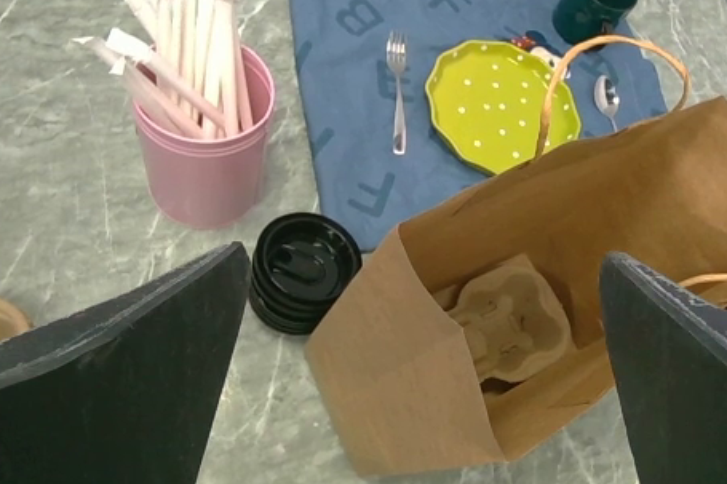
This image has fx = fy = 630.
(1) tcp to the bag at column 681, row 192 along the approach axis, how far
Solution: 0.210 m
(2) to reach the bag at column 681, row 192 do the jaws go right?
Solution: yep
